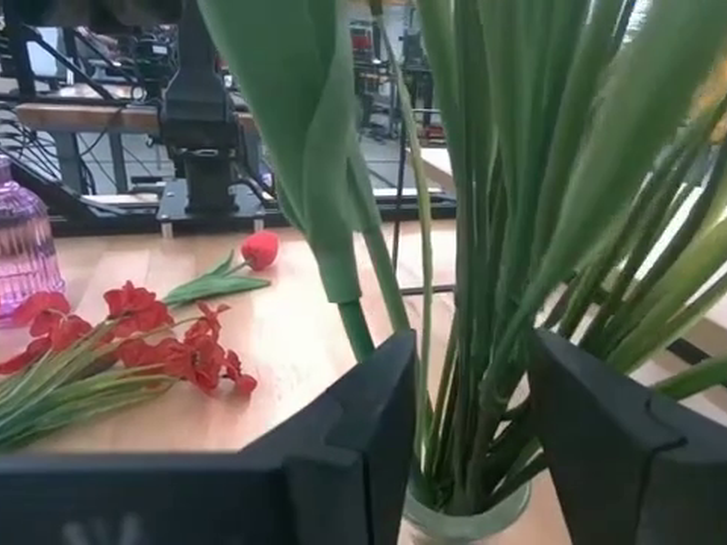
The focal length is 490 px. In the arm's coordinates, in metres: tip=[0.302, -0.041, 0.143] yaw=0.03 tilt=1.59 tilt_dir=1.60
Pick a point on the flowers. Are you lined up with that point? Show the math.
Flowers: at (539, 227)
Going straight down, the gripper lands at: (468, 459)
Offset right in the image: about 0.010 m
Offset up in the image: about 0.006 m
Image right, in the arm's axes = (cos(yaw), sin(yaw)) = (cos(0.03), sin(0.03)) = (1.000, 0.030)
Image up, in the arm's axes = (-sin(yaw), cos(yaw)) = (-0.030, 1.000)
Move = offset right * image right + offset up * image up = 0.010 * (1.000, 0.030) + 0.006 * (-0.030, 1.000) = (0.010, 0.006) m
New position = tip + move = (0.302, -0.041) + (0.010, 0.006) = (0.312, -0.035) m
Length of the move = sqrt(0.010^2 + 0.006^2) = 0.012 m
Lined up (within 0.02 m)? 0.012 < 0.02, so yes
